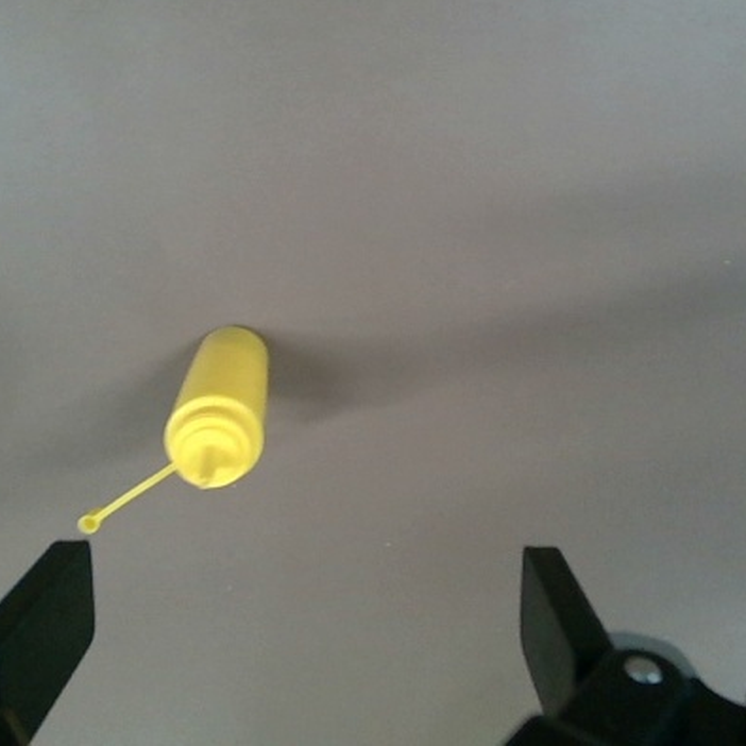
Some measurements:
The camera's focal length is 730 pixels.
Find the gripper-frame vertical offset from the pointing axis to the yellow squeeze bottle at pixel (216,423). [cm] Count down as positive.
2.4
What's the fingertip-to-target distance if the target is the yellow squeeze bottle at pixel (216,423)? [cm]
19.9
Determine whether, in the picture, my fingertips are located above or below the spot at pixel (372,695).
above
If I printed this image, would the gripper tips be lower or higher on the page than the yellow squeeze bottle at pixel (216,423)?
lower
